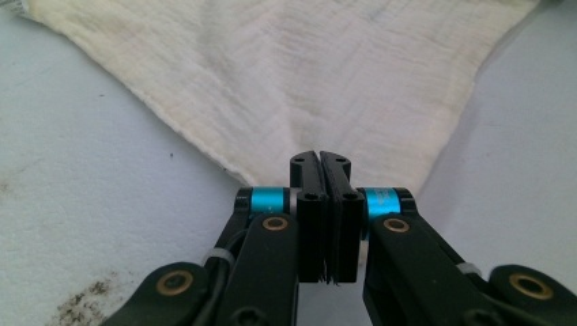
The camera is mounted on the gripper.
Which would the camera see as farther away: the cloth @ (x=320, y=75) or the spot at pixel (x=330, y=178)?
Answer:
cloth @ (x=320, y=75)
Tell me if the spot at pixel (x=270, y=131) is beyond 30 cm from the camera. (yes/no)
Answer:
no
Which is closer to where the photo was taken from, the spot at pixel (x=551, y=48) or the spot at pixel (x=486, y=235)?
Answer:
spot at pixel (x=486, y=235)
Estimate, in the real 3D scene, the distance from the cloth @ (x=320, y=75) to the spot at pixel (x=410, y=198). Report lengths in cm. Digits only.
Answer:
10.1
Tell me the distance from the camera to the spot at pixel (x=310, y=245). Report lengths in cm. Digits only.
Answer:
7.9
